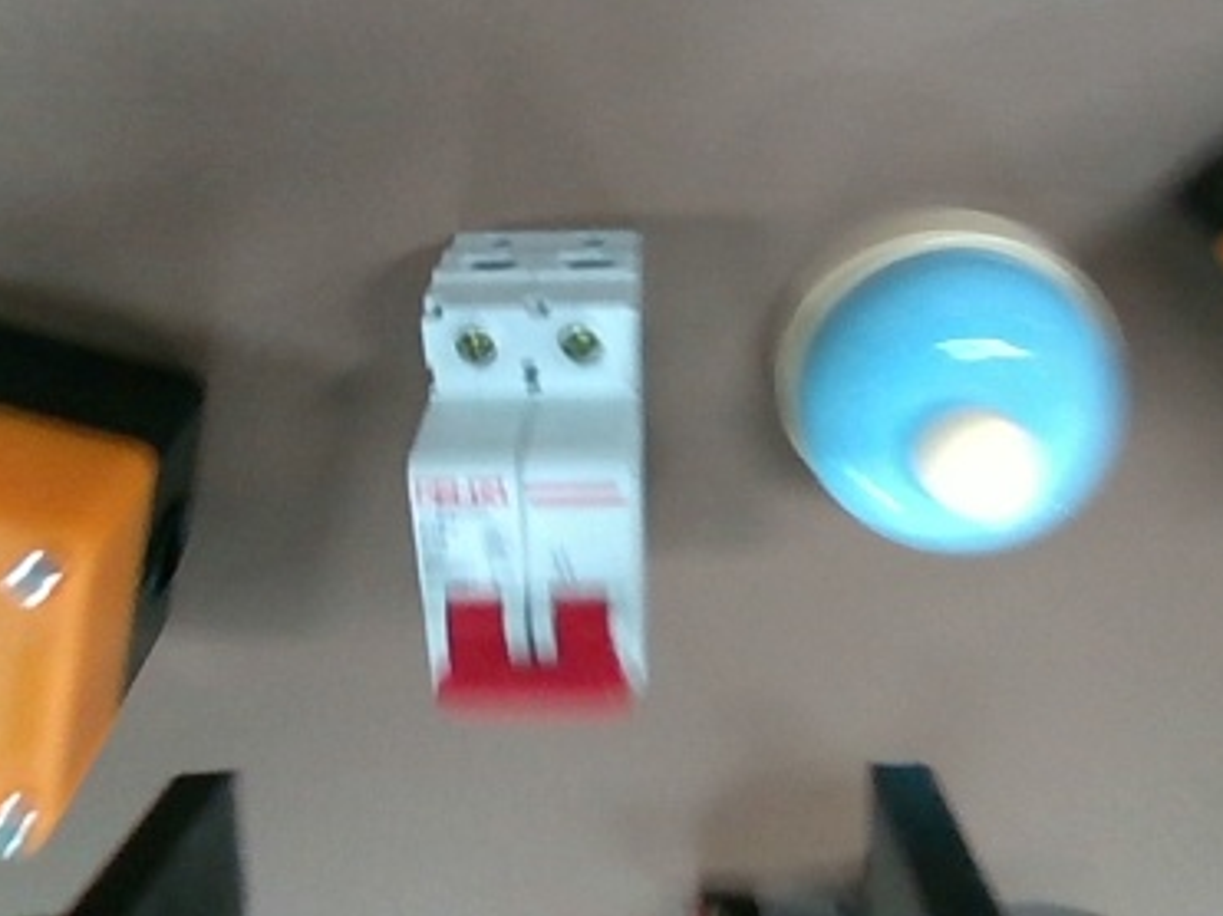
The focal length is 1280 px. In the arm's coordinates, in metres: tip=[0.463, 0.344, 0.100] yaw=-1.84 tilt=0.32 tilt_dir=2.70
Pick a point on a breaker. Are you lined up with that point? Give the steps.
Breaker: at (535, 466)
Going straight down, the gripper lands at: (582, 592)
Error right in the image ~ -0.007 m
Error up in the image ~ 0.022 m
Image right, in the arm's axes = (cos(yaw), sin(yaw)) = (cos(-1.84), sin(-1.84)) = (-0.266, -0.964)
Image up, in the arm's axes = (-sin(yaw), cos(yaw)) = (0.964, -0.266)
Move = error right * image right + error up * image up = -0.007 * (-0.266, -0.964) + 0.022 * (0.964, -0.266) = (0.023, 0.001) m
Goal = tip + move = (0.463, 0.344) + (0.023, 0.001) = (0.486, 0.345) m
Length of the move = sqrt(0.023**2 + 0.001**2) = 0.023 m
Lined up (within 0.02 m)? 0.023 >= 0.02, so no
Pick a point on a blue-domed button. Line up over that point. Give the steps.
Blue-domed button: at (951, 380)
Going straight down, the gripper lands at: (582, 592)
Error right in the image ~ 0.063 m
Error up in the image ~ 0.025 m
Image right, in the arm's axes = (cos(yaw), sin(yaw)) = (cos(-1.84), sin(-1.84)) = (-0.266, -0.964)
Image up, in the arm's axes = (-sin(yaw), cos(yaw)) = (0.964, -0.266)
Move = error right * image right + error up * image up = 0.063 * (-0.266, -0.964) + 0.025 * (0.964, -0.266) = (0.007, -0.067) m
Goal = tip + move = (0.463, 0.344) + (0.007, -0.067) = (0.470, 0.277) m
Length of the move = sqrt(0.007**2 + (-0.067)**2) = 0.067 m
Lined up before the move (within 0.02 m)? 0.067 >= 0.02, so no
